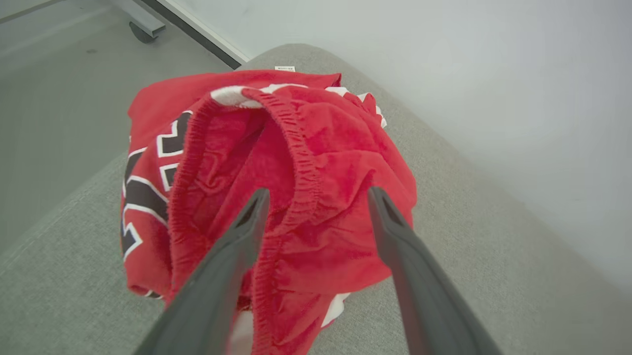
How far does pixel (473,266) sit from pixel (443,202)? Report lengths in mm. 81 mm
From the camera's viewpoint, is pixel (446,79) closer in than pixel (491,30)? no
Q: distance between pixel (446,79) and pixel (107,99)? Report lengths in mm. 766 mm
how far away is pixel (107,99) from the camera in this shot
Report lengths in mm. 574 mm
Depth of pixel (473,266) from the viewer? Report lengths in mm. 270 mm
Give the depth of pixel (443,202) relative to the camera. Report lengths in mm. 299 mm
I wonder if pixel (542,119) is further away from the camera than pixel (110,17). no
